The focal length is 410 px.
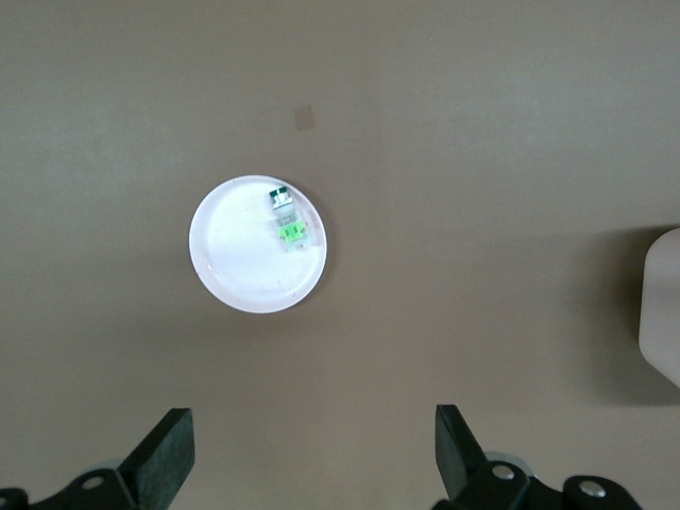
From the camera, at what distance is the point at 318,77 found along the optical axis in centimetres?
51.8

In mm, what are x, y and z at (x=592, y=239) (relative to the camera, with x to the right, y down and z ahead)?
(328, -26, 539)

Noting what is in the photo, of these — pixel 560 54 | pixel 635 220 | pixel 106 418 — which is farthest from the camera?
pixel 106 418

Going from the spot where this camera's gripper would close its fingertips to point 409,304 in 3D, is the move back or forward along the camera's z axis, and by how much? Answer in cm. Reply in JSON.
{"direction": "forward", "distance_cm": 40.4}

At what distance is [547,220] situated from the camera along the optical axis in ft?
1.76

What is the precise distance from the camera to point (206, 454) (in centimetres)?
63.1

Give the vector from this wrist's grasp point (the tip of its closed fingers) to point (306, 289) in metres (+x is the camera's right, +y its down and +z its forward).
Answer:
(-0.039, -0.022, 0.394)

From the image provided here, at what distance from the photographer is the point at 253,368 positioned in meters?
0.60

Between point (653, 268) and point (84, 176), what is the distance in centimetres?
75.3

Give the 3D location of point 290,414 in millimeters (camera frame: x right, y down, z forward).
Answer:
(-78, 231, 611)

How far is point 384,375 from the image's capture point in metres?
0.59

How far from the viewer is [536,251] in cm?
54.5

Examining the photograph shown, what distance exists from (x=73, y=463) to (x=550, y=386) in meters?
0.74

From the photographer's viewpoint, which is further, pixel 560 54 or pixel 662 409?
pixel 662 409

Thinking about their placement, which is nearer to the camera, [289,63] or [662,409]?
[289,63]

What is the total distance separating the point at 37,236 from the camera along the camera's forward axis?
0.58 metres

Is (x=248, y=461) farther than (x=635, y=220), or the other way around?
(x=248, y=461)

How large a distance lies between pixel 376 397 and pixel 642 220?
0.43 metres

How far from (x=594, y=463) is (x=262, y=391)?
1.639 feet

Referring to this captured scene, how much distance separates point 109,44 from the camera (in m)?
0.52

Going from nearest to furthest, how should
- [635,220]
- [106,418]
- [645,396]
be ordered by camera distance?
[635,220] → [645,396] → [106,418]

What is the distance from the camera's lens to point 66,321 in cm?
60.1

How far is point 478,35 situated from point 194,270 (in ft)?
1.57

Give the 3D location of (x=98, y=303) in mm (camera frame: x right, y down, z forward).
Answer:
(-355, 63, 592)

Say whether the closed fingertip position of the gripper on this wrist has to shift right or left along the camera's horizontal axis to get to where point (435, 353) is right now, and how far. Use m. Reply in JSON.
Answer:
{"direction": "right", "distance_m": 0.140}

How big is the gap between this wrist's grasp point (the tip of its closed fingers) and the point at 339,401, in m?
0.46

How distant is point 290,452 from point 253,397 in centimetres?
10.3
